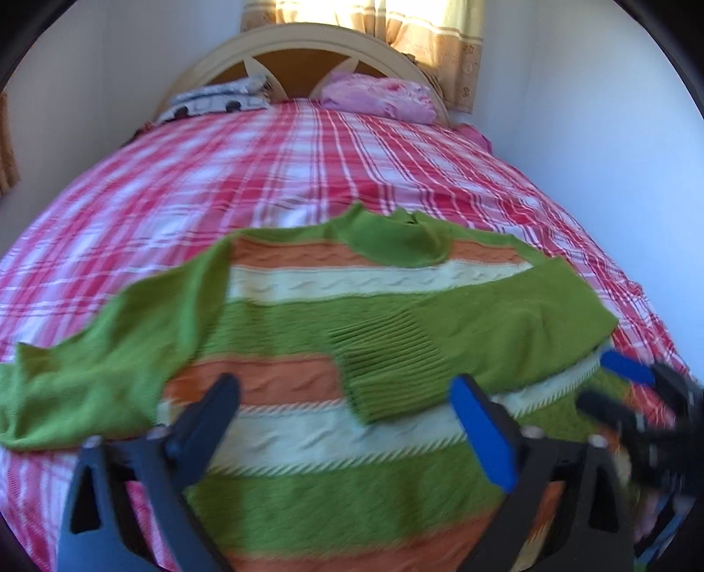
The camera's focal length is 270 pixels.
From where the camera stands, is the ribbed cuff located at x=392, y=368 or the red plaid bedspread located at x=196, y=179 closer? The ribbed cuff
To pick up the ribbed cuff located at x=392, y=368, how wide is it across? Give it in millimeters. 66 millimeters
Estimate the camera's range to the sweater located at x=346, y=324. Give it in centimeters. 19.5 centimeters
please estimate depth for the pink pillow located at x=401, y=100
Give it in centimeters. 98.9 centimeters
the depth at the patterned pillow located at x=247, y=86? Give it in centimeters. 95.7 centimeters
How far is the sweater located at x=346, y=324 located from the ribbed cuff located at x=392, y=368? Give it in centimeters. 5.1 centimeters
